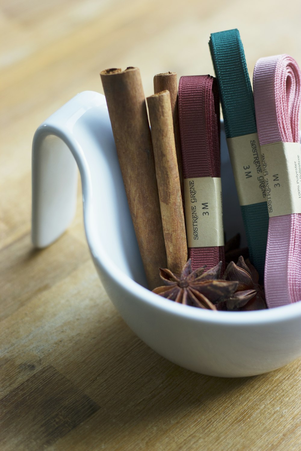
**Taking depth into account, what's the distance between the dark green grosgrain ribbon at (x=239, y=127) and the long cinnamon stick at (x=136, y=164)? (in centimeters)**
3.8 centimeters.

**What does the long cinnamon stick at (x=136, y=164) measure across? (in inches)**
0.4 inches.

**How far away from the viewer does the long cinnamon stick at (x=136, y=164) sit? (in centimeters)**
23.8 centimeters.

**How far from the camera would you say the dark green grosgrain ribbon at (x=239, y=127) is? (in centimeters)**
24.4 centimeters.

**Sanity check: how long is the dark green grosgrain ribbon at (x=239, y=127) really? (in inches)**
3.4 inches.

